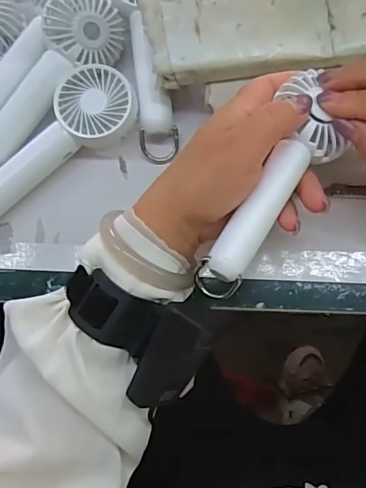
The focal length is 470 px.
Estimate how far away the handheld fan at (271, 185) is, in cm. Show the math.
Endpoints: (319, 70), (218, 299)
True span ≈ 15.7 cm
Apparent span = √((319 - 218)² + (299 - 70)²) = 250 px
Depth = focal length · true span / apparent span = 470 · 15.7 / 250 = 29.5 cm
